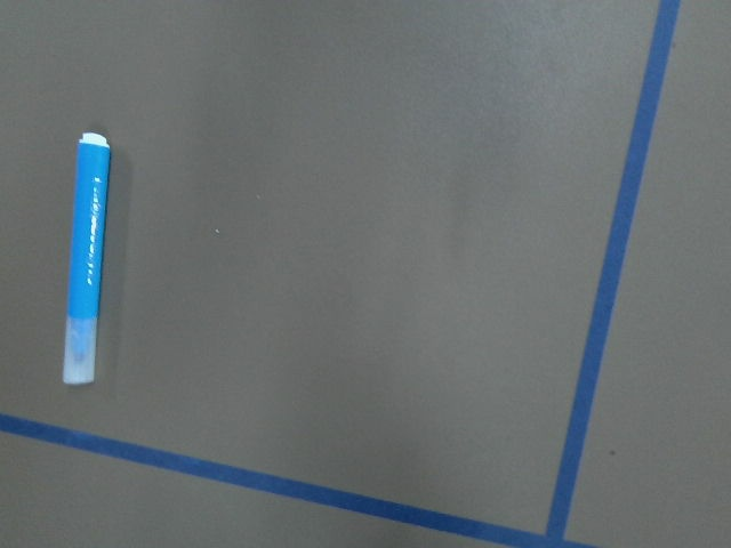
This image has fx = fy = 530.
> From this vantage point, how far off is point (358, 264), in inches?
roughly 11.3 in
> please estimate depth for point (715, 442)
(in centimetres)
roughly 28.0 cm
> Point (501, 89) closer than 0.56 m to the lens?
yes
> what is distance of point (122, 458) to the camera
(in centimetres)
roughly 29.9 cm
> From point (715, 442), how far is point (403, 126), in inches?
roughly 9.3 in
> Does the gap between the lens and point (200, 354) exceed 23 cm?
yes
